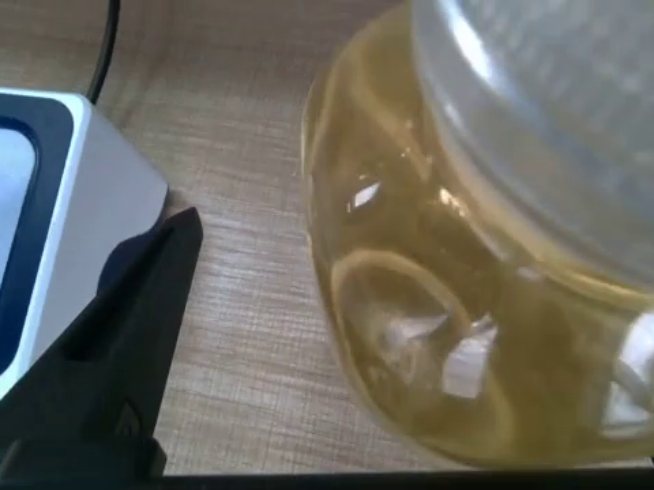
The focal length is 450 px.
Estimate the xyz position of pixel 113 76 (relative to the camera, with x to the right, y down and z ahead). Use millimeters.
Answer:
(-118, -94, 249)

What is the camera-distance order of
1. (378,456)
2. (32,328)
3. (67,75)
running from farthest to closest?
(67,75) → (378,456) → (32,328)

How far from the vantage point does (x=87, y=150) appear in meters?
0.147

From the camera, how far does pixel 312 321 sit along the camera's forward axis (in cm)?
19.3

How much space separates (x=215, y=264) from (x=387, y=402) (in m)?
0.096

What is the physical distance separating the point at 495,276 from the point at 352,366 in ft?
0.238

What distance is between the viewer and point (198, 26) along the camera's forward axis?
26.4 cm

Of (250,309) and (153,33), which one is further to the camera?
(153,33)

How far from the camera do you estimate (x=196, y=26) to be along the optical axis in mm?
264

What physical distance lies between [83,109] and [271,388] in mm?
124

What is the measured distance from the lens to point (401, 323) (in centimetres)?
18.4

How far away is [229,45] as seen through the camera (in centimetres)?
25.6

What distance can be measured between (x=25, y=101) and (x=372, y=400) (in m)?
0.164

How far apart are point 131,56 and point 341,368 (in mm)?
210

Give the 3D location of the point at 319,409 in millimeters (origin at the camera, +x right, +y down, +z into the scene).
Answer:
(-3, 67, 181)

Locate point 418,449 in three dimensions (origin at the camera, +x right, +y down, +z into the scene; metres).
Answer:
(0.036, 0.079, 0.171)

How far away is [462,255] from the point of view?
0.195m

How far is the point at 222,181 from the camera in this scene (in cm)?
22.1

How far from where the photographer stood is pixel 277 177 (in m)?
0.221

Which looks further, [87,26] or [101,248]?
[87,26]

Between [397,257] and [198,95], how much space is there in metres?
0.141

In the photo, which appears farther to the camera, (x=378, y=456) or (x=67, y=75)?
(x=67, y=75)

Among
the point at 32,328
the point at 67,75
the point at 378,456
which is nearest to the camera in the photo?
the point at 32,328
